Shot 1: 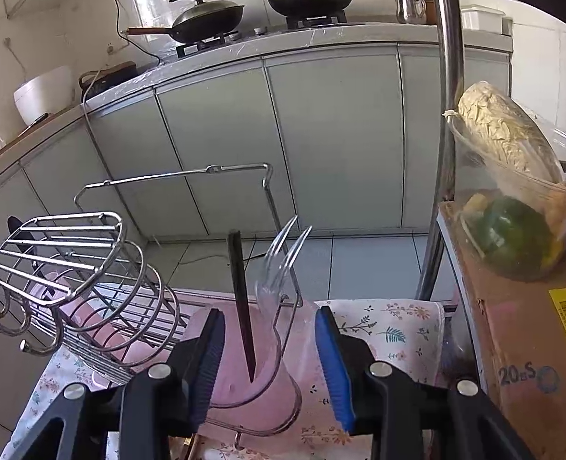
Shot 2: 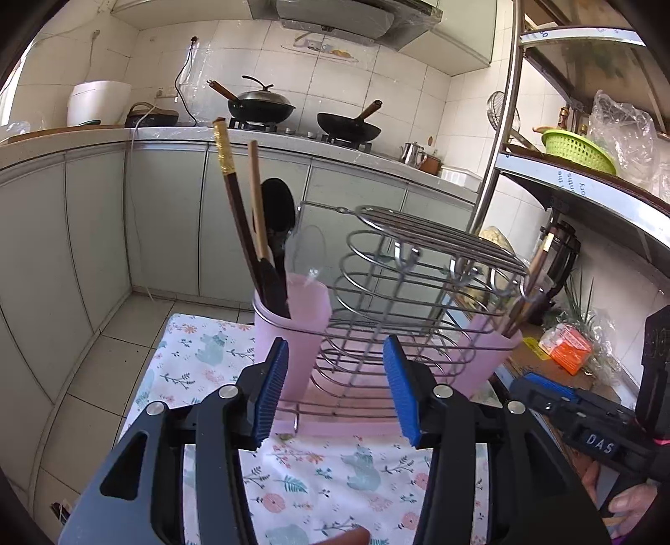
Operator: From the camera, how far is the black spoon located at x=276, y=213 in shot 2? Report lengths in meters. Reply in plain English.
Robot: It's 0.19 metres away.
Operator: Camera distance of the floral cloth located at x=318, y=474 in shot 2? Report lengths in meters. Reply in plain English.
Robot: Estimated at 0.21 metres.
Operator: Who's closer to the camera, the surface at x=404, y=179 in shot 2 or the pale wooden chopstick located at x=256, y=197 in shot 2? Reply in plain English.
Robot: That would be the pale wooden chopstick located at x=256, y=197 in shot 2.
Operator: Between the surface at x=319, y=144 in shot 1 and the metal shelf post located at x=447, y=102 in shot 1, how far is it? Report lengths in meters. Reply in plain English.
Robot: The distance is about 0.58 metres.
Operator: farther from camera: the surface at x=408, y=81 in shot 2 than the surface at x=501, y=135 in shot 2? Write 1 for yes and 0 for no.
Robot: 1
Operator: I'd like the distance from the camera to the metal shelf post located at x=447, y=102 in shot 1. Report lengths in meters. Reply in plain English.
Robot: Somewhere near 0.35 metres.
